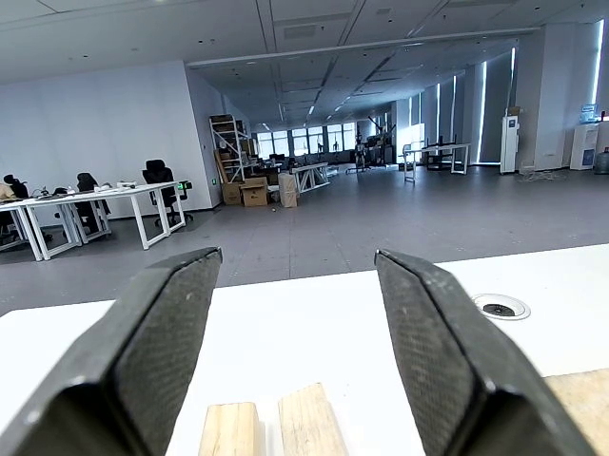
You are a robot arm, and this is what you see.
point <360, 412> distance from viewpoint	22.2 cm
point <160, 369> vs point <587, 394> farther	point <587, 394>
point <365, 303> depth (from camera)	37.0 cm
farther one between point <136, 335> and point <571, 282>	point <571, 282>
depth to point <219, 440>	18.5 cm
